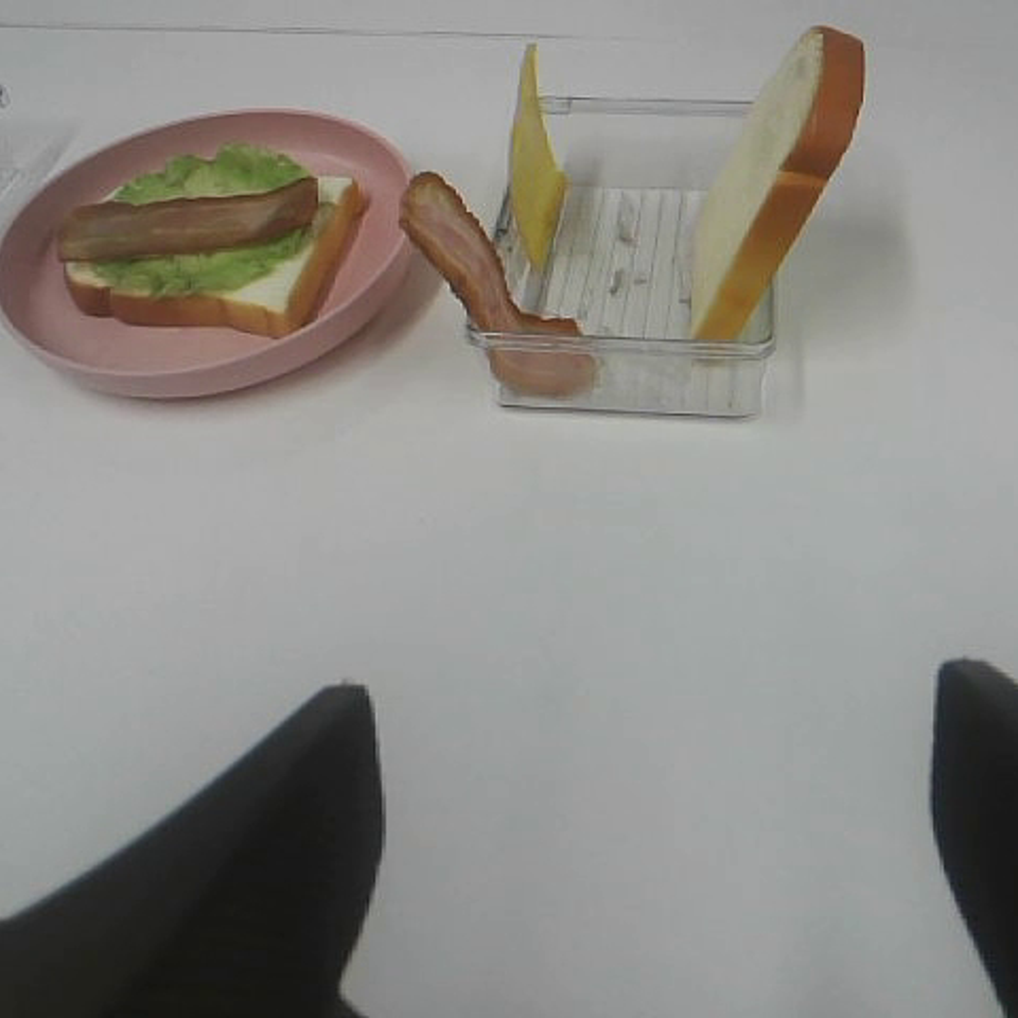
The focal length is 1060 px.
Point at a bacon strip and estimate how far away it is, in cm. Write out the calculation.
Position in the image: (100, 232)
Edges: (58, 238), (317, 207)
Apparent size = √((317 - 58)² + (238 - 207)²) = 261 px
True size ≈ 12.5 cm
Distance = focal length × true size / apparent size = 1060 × 12.5 / 261 = 50.8 cm
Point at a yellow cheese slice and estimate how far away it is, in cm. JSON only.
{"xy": [539, 181], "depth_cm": 54.3}
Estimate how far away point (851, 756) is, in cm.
37.4
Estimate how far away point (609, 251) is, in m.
0.557
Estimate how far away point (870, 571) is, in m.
0.423
